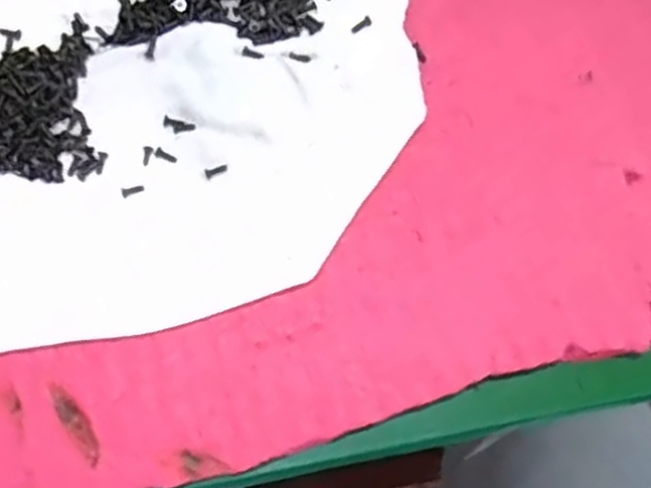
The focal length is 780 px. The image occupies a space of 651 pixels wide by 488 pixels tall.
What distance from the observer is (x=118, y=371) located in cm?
25.8

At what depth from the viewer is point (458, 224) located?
0.933ft

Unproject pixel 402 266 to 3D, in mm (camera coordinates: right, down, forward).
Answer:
(27, 8, 278)

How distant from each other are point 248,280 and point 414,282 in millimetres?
59

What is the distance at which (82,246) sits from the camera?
0.268 metres

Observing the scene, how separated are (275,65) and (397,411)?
132 mm

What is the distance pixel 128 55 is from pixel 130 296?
3.62 inches

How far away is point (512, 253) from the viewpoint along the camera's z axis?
282 mm

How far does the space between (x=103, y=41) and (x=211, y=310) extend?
11.1cm

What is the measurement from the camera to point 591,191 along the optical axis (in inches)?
11.55

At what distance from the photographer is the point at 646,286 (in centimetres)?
28.4

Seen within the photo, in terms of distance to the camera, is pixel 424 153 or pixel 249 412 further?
pixel 424 153

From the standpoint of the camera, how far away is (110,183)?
0.275m

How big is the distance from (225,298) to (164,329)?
0.024m

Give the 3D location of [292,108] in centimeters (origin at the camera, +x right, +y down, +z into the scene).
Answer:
(-1.3, -4.9, 28.7)

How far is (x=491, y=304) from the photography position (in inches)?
10.88

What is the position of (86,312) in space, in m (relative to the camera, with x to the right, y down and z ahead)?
(-0.082, 0.024, 0.261)

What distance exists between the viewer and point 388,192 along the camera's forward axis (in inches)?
11.26

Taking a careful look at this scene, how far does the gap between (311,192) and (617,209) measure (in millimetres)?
112
